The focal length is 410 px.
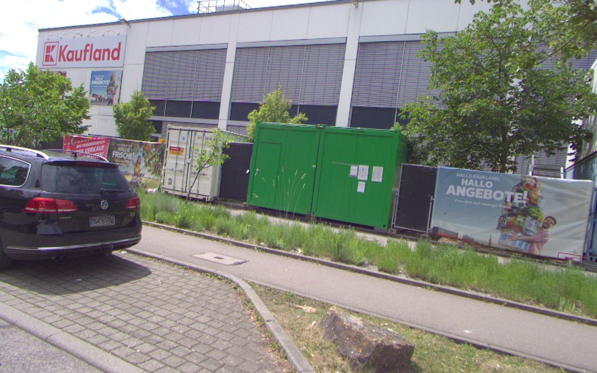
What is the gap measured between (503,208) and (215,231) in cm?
741

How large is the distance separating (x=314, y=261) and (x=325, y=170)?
6264 mm

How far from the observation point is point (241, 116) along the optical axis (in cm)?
2557

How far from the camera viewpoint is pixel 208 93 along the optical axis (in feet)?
87.2

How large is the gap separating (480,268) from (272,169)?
808 cm

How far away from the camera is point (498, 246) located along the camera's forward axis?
10.9 meters

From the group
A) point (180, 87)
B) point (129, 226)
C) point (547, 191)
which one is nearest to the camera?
point (129, 226)

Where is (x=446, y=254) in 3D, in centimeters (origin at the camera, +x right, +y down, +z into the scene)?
(263, 117, 751)

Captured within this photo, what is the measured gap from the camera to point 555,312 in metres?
5.49

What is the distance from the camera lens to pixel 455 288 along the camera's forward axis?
6274 millimetres

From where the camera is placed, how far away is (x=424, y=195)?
11.8 m

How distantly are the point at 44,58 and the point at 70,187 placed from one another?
37.1 metres

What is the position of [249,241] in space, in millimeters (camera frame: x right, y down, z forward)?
(-979, 1038, 7995)

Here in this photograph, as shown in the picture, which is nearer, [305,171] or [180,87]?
[305,171]

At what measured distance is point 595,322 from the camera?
5.31m

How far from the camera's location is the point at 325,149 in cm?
1298

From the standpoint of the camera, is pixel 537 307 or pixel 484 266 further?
pixel 484 266

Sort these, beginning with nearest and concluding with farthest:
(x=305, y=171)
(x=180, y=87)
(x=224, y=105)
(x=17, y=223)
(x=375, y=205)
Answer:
(x=17, y=223) → (x=375, y=205) → (x=305, y=171) → (x=224, y=105) → (x=180, y=87)

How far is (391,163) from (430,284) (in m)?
6.26

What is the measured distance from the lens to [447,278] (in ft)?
21.1

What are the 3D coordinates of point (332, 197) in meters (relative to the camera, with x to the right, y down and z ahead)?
(1.04, 0.32, 12.82)

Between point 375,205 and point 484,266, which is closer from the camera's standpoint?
point 484,266

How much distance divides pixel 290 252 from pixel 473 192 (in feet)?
20.4
